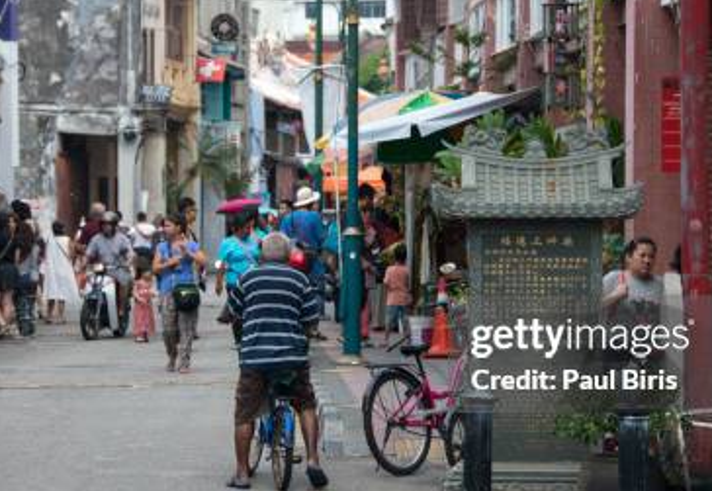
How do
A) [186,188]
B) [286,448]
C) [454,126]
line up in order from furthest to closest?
[186,188] > [454,126] > [286,448]

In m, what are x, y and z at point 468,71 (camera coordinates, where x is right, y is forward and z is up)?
(1.77, 34.67, 2.74)

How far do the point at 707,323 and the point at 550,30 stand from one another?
12.9 metres

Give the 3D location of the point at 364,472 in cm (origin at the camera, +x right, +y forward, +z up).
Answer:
(6, 1620, -166)

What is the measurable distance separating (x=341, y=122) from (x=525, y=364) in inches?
753

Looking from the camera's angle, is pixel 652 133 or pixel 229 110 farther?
pixel 229 110

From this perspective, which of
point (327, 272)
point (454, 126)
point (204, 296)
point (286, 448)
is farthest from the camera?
point (204, 296)

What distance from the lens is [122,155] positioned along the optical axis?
186 feet

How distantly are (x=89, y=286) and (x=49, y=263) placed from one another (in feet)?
12.3

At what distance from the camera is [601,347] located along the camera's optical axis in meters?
12.6

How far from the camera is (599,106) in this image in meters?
23.3

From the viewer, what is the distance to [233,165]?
65263 mm

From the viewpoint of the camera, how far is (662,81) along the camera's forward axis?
806 inches

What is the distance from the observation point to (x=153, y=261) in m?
28.1

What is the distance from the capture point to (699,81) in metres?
13.2

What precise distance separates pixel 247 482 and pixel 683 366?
367cm

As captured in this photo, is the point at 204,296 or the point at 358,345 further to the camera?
the point at 204,296

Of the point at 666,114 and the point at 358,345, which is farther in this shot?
the point at 358,345

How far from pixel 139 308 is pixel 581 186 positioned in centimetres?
1762

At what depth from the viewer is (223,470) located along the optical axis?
15773 millimetres

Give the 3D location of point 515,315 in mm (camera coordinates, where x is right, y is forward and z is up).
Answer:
(940, 13029, -415)

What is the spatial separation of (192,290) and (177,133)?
127 feet

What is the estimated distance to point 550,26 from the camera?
25205 millimetres
